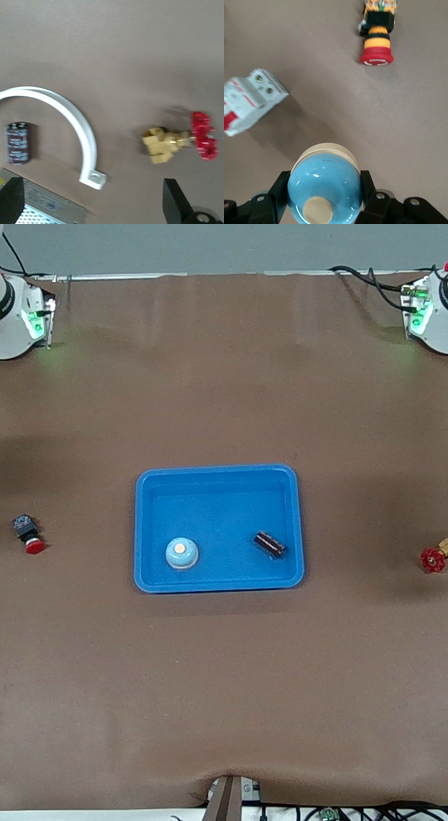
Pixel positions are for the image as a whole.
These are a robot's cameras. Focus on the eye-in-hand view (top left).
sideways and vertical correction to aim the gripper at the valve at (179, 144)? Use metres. It needs 0.086 m to the right and 0.009 m up.
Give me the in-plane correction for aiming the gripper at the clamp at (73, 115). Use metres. Translate 0.029 m to the left and 0.039 m up.
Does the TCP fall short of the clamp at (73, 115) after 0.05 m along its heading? Yes.
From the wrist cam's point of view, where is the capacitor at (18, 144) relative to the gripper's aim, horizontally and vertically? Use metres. Shift 0.097 m to the left and 0.002 m up.
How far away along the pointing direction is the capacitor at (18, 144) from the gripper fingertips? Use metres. Approx. 0.116 m.
